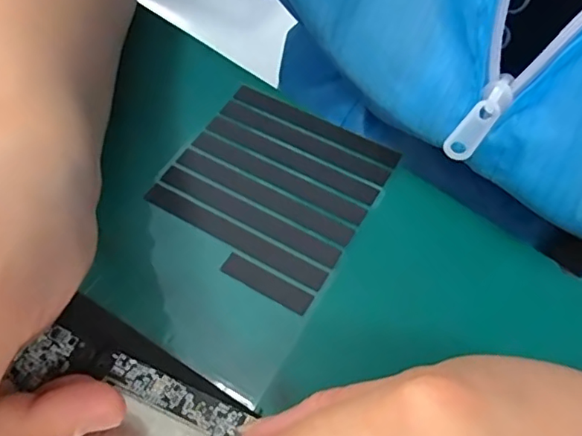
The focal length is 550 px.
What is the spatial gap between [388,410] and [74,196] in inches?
4.20

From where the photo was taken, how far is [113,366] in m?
0.189

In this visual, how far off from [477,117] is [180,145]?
0.140m

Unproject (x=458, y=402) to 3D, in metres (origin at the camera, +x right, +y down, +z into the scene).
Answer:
(0.036, 0.040, 0.118)

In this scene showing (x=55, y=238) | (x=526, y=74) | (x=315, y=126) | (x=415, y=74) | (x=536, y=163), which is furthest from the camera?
(x=315, y=126)

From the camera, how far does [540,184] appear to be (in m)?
0.205

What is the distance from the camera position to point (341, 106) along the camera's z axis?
34.4 cm

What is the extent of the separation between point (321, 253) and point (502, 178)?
78 millimetres

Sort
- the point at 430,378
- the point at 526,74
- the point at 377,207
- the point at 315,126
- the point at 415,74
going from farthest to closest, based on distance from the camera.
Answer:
the point at 315,126 > the point at 377,207 > the point at 415,74 > the point at 526,74 > the point at 430,378

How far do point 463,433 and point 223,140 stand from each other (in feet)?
0.622

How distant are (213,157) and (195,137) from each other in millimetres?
15

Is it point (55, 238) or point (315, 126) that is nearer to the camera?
point (55, 238)

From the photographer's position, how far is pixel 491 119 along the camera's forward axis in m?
0.188

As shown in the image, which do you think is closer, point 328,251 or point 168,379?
point 168,379

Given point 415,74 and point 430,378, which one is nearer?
point 430,378

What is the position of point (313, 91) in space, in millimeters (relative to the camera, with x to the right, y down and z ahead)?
(15, -82, 351)

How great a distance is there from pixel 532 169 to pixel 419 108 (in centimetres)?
5.0

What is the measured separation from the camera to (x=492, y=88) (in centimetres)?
18.2

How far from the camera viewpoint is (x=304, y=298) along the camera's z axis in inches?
8.71

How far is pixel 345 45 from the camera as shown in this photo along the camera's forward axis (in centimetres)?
24.4

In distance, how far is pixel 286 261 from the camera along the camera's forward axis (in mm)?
230

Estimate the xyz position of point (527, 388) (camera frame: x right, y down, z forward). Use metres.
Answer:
(0.055, 0.040, 0.128)

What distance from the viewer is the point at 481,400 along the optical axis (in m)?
0.120
